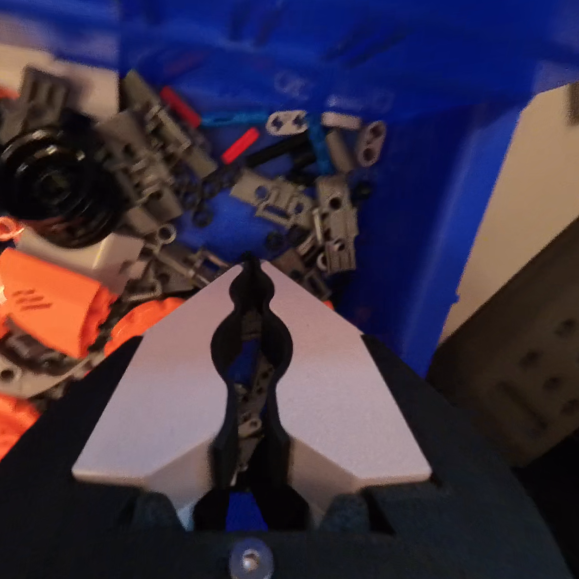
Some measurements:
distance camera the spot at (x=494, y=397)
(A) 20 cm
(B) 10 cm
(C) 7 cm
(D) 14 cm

(A)

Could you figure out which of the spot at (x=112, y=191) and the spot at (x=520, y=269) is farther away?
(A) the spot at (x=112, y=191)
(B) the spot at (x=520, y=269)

(B)

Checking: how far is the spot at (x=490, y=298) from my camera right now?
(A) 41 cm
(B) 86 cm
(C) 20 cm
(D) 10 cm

(C)

